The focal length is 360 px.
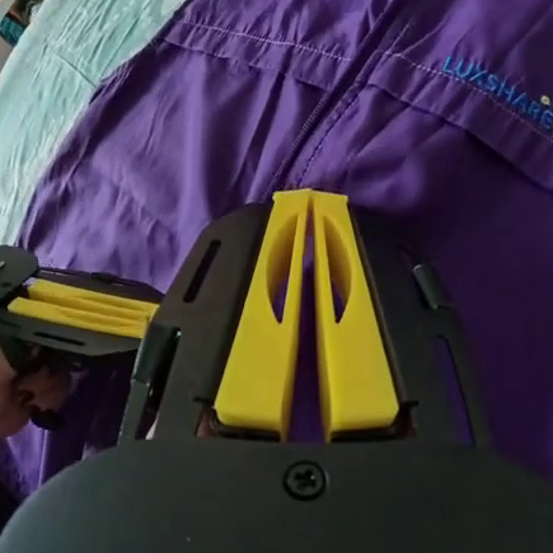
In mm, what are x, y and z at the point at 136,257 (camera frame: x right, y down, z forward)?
(-96, -11, 237)

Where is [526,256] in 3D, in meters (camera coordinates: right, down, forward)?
(0.104, -0.004, 0.126)

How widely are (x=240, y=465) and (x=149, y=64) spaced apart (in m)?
0.302

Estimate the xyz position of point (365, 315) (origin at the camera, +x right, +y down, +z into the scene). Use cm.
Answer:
(2.0, 0.9, 7.9)

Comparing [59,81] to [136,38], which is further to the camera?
[59,81]

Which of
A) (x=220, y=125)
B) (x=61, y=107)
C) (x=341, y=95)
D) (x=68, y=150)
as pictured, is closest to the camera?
(x=341, y=95)

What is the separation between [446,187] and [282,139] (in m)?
0.092

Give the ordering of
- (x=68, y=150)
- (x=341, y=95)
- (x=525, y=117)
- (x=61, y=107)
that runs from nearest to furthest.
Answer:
(x=525, y=117), (x=341, y=95), (x=68, y=150), (x=61, y=107)

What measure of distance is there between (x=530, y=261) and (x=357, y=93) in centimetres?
11.1

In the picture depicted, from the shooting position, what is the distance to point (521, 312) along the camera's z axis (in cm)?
12.7

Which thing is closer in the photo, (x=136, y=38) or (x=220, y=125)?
(x=220, y=125)

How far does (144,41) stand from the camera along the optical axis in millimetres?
279

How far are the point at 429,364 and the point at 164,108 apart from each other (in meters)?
0.255

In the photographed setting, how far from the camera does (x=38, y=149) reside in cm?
35.1

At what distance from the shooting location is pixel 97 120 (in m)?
0.271

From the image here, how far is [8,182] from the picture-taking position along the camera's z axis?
0.383 m

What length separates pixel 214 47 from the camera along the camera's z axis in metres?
0.221

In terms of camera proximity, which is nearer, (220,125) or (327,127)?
(327,127)

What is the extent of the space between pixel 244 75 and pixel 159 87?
9.0 centimetres

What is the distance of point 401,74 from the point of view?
0.143 m

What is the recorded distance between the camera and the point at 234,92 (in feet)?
0.680

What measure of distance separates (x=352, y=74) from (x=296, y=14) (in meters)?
0.078

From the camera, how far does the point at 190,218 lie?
21.4cm
